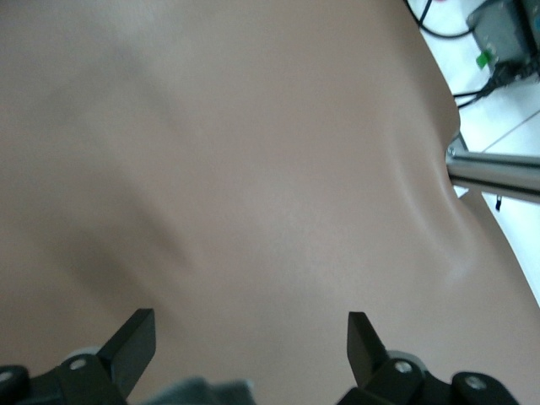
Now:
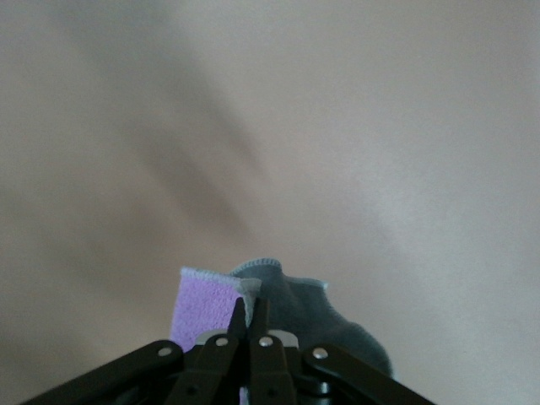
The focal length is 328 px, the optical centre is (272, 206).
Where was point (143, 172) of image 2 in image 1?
[42, 269]
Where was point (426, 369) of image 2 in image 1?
out of view
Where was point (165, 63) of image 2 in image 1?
[67, 163]
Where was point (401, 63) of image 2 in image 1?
[287, 160]
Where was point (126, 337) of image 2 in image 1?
out of view
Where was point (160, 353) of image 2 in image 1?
on the gripper
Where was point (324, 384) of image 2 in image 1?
on the gripper
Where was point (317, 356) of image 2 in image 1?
on the gripper
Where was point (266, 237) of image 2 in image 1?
[178, 321]
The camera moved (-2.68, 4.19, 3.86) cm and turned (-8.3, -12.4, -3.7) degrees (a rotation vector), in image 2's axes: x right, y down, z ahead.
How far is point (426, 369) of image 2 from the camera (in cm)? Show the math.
Match in image 1: out of view, so can't triangulate
Depth by eye ≈ 49.6 cm
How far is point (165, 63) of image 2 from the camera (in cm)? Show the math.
Match in image 1: (67, 163)
Lens distortion: small
Corrected for the turn = (67, 163) rotated by (8.3, 12.4, 3.7) degrees = (155, 110)
Shift in y = 110 - 63 = 47 px
Pixels from centre = 110 - 206 = -96 px
Depth = (focal length * move down - pixels from centre * move ahead) / shift = (328 * 4.19 - (-96) * 3.86) / 47 = (1374.32 - (-370.56)) / 47 = 1744.88 / 47 = 37.1 cm
